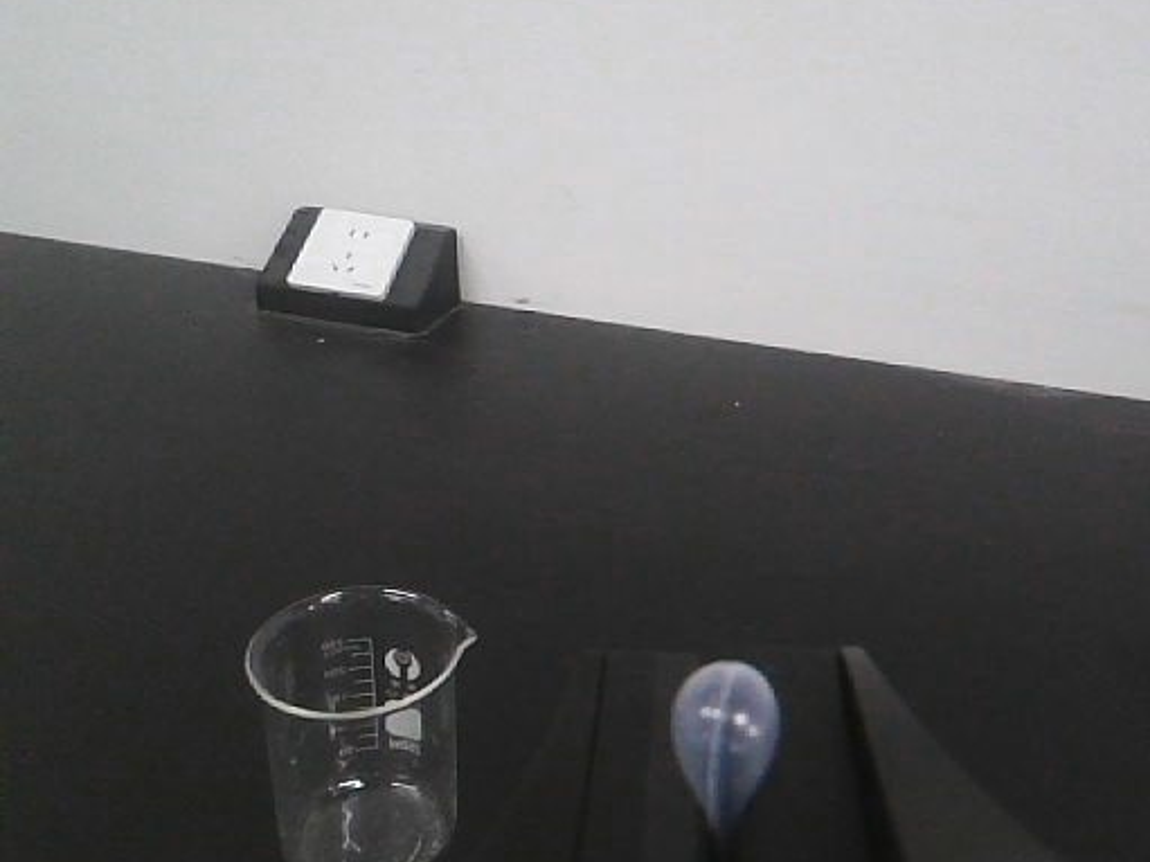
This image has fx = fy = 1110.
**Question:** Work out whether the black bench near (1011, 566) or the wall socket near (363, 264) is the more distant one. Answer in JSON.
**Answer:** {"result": "wall socket"}

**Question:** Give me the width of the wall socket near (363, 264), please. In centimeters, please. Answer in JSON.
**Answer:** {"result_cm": 8.6}

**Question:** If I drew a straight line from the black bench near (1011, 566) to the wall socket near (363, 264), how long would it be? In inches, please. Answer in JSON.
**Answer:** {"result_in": 23.2}

